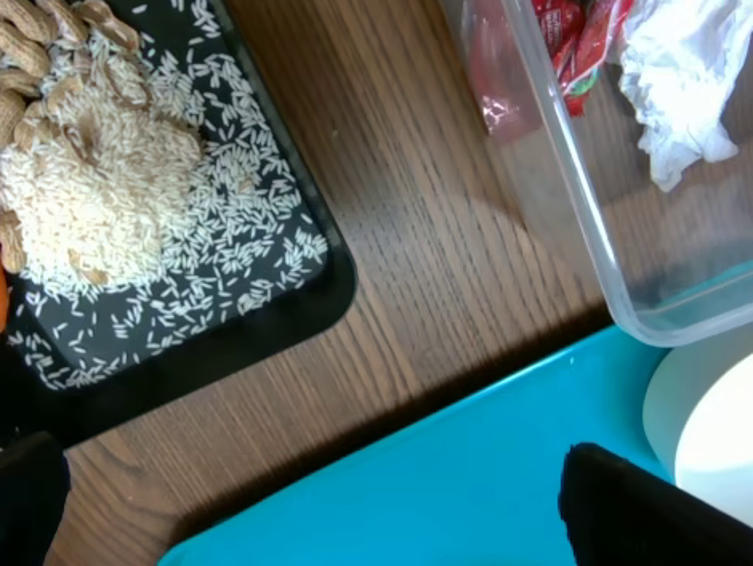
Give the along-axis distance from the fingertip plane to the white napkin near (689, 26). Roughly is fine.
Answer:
16 cm
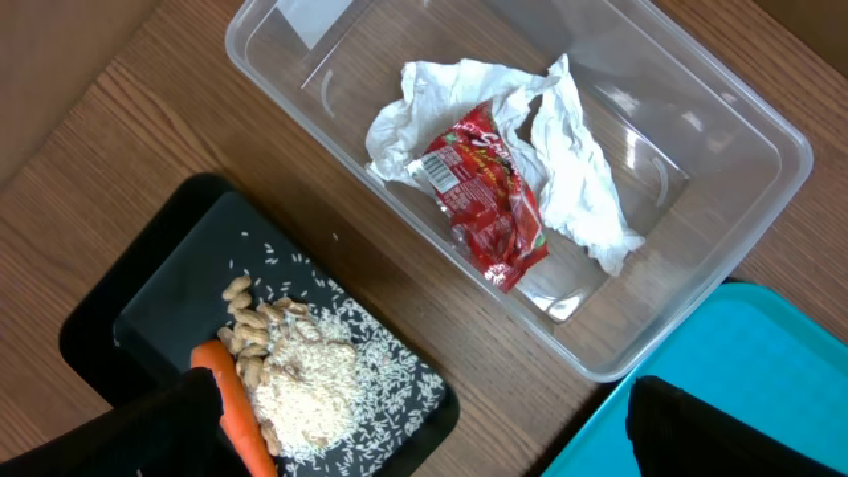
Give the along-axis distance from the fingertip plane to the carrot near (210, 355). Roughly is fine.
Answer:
19 cm
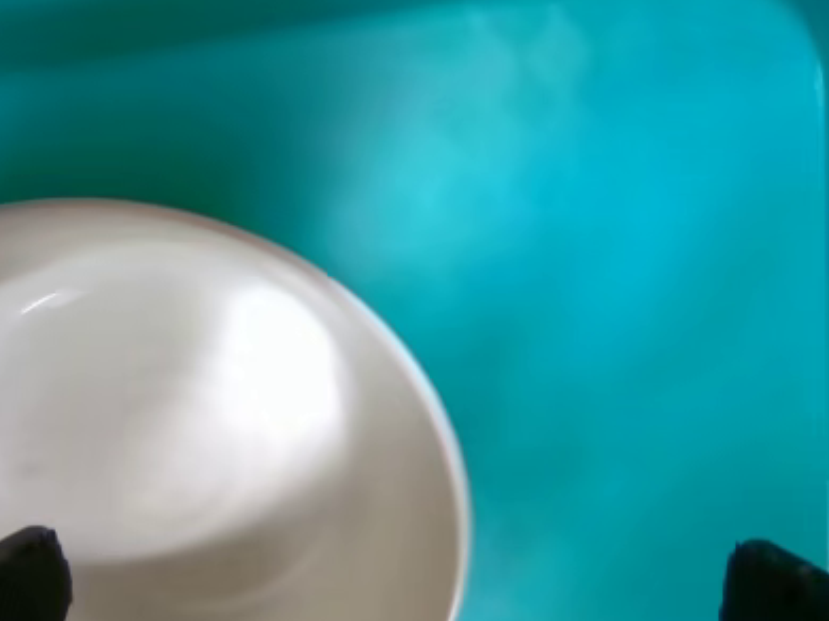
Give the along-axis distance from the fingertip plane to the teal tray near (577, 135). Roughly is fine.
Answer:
9 cm
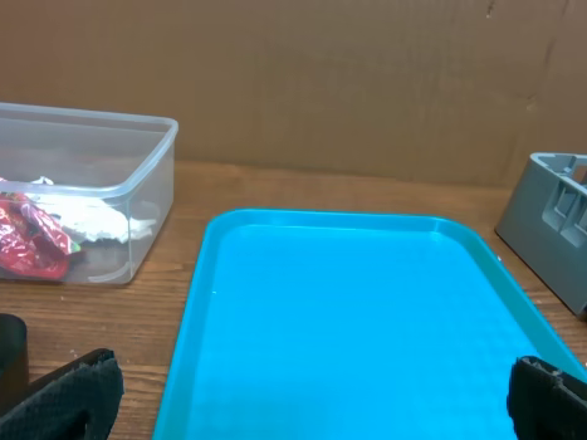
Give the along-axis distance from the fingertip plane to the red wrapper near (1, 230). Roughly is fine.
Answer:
20 cm
